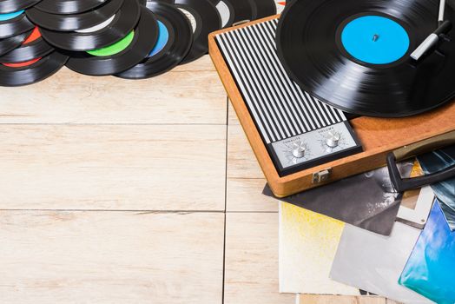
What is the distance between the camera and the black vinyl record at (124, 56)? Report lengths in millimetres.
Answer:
Depth: 1580 millimetres.
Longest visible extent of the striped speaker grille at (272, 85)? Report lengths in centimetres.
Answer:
I'd put the striped speaker grille at (272, 85) at 21 centimetres.
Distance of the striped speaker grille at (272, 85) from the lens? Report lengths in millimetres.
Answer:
1383 millimetres or so.
